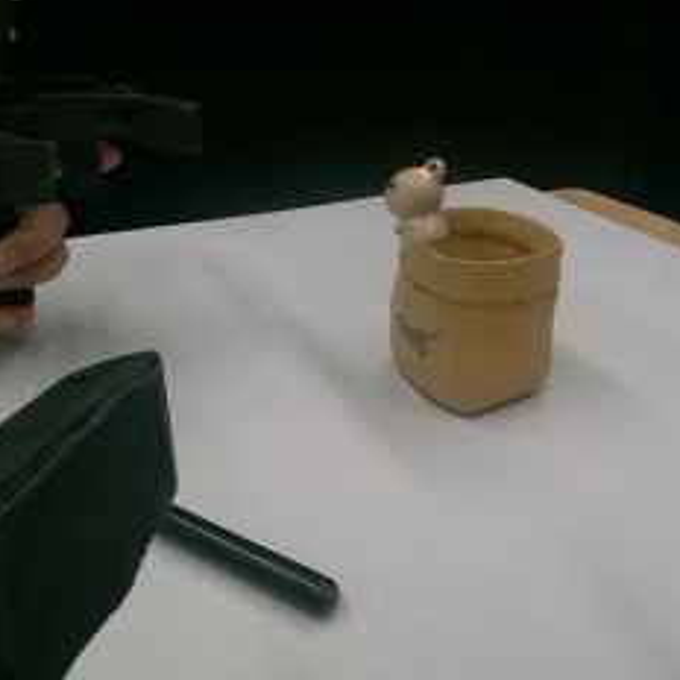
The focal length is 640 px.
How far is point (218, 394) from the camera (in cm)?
31.1
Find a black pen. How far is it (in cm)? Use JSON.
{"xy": [268, 570], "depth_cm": 20.4}
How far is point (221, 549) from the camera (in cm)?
21.1
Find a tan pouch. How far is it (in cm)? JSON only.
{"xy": [473, 297], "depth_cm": 26.9}
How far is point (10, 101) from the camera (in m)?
0.294
